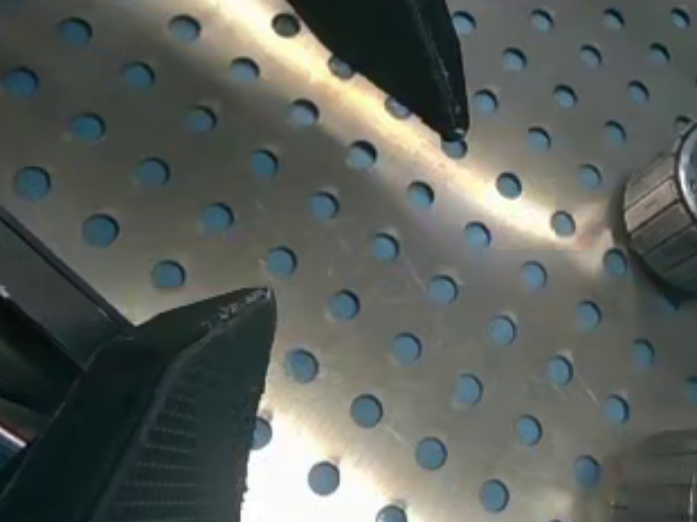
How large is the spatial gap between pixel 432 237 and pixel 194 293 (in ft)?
0.17

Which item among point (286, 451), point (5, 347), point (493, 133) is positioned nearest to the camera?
point (5, 347)

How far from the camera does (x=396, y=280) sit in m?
0.19

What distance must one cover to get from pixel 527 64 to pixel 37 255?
14.7 centimetres

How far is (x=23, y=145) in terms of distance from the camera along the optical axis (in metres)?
0.18

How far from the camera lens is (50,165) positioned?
180mm

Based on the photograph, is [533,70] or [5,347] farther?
[533,70]

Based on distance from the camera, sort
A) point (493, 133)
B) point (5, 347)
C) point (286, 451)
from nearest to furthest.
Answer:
1. point (5, 347)
2. point (286, 451)
3. point (493, 133)

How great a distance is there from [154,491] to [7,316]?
0.05m

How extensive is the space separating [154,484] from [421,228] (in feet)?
0.43

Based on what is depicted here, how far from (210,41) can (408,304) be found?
0.07 meters

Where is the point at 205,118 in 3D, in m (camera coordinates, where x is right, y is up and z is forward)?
(-0.030, 0.031, 0.193)

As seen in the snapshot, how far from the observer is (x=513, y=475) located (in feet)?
0.61

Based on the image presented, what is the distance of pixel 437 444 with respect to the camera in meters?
0.18

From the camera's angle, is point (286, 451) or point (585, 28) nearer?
point (286, 451)

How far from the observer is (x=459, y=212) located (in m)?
0.20

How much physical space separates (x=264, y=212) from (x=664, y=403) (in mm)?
102

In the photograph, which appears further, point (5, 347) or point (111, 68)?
point (111, 68)

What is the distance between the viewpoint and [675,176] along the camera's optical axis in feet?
0.67

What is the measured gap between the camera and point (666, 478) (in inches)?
6.88

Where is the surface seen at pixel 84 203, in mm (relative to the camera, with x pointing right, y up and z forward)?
(-50, 11, 179)

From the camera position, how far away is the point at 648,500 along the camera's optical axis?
0.18 metres

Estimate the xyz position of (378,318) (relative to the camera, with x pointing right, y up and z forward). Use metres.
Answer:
(0.007, -0.012, 0.187)
